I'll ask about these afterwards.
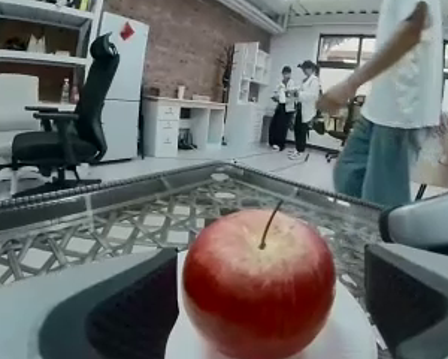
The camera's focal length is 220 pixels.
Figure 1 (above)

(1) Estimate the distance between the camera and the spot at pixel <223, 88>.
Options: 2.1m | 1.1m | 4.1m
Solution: 4.1m
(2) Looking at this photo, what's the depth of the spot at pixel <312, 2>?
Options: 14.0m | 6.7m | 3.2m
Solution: 3.2m
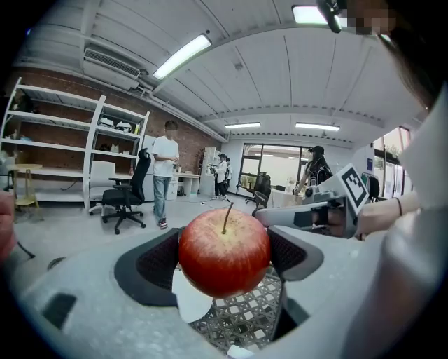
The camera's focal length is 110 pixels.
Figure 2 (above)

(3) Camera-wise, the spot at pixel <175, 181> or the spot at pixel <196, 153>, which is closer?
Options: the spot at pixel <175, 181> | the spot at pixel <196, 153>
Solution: the spot at pixel <175, 181>
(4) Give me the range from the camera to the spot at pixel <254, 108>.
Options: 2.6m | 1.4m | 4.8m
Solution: 2.6m
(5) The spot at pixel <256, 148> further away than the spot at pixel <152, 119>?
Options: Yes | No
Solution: Yes
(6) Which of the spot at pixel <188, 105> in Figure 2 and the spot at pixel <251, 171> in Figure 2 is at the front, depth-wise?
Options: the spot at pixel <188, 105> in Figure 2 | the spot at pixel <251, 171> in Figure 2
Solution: the spot at pixel <188, 105> in Figure 2
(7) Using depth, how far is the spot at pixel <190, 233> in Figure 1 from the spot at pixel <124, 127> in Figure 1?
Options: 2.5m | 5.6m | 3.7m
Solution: 2.5m
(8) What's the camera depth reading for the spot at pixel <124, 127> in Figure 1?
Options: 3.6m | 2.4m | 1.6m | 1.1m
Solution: 2.4m
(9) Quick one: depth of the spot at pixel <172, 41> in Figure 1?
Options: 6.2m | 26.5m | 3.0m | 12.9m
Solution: 3.0m
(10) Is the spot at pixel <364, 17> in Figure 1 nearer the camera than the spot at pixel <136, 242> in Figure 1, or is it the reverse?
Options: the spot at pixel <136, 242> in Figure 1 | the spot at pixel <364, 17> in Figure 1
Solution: the spot at pixel <136, 242> in Figure 1
